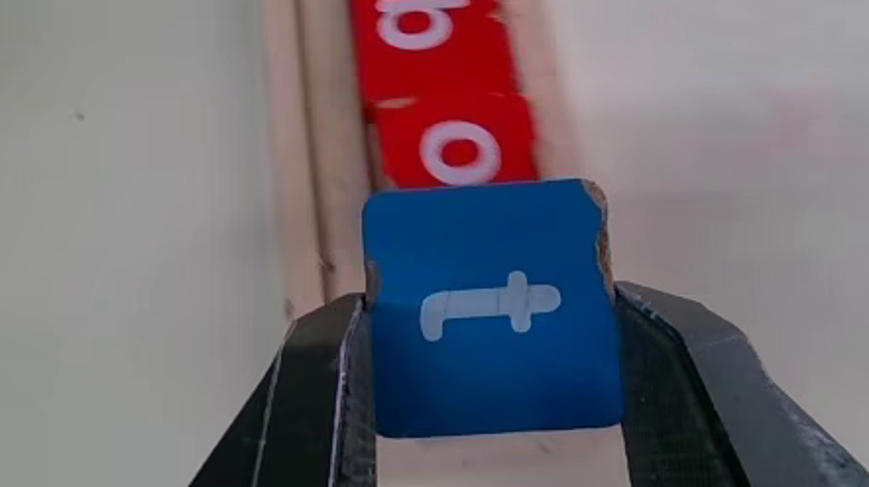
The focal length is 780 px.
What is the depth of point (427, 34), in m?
0.157
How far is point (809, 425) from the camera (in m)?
0.065
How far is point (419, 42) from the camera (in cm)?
15.6
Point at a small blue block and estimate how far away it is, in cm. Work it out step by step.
Pixel: (494, 305)
Edge pixels: (484, 187), (500, 430)
Apparent span = sqrt((500 - 484)^2 + (430 - 187)^2) = 244 px
Physical span ≈ 3.2 cm
Depth = focal length * physical span / apparent span = 780 * 3.2 / 244 = 10.2 cm
